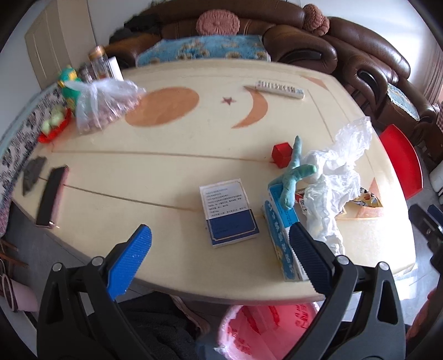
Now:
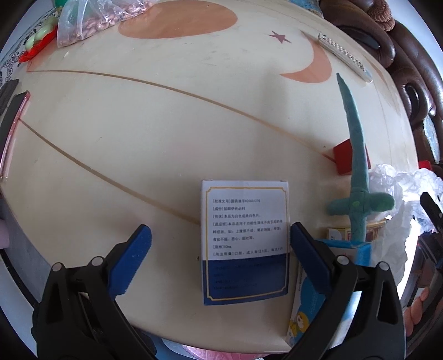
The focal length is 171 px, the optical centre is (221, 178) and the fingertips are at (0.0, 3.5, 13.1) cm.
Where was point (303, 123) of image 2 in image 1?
[250, 149]
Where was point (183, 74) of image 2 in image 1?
[177, 145]
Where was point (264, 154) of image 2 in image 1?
[229, 172]
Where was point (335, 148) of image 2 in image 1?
[272, 154]
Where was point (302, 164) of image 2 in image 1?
[253, 170]
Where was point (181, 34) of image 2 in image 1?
[168, 119]
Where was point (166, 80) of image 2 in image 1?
[170, 150]
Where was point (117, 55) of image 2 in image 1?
[135, 140]
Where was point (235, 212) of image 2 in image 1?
[216, 196]
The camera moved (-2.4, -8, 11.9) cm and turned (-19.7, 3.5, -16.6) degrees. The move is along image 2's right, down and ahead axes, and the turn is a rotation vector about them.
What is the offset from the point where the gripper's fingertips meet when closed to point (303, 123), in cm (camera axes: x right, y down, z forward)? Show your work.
Match in image 1: (250, 149)
Lens distortion: too large to triangulate
Depth: about 15.2 cm
Right of the camera: about 8.3 cm
Down from the camera: about -5.6 cm
Offset = (right, down, depth) - fingertips = (8.3, -5.6, 15.2) - (0.0, 3.5, 13.1) = (8.3, -9.1, 2.1) cm
Would the fingertips close on that exact spot? no
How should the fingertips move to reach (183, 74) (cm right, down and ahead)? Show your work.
Match in image 1: (177, 145)
Lens distortion: too large to triangulate
Depth: about 14.6 cm
Right of the camera: about -3.9 cm
Down from the camera: about -10.4 cm
Offset = (right, down, depth) - fingertips = (-3.9, -10.4, 14.6) - (0.0, 3.5, 13.1) = (-3.9, -13.9, 1.5) cm
Would the fingertips close on that exact spot? no
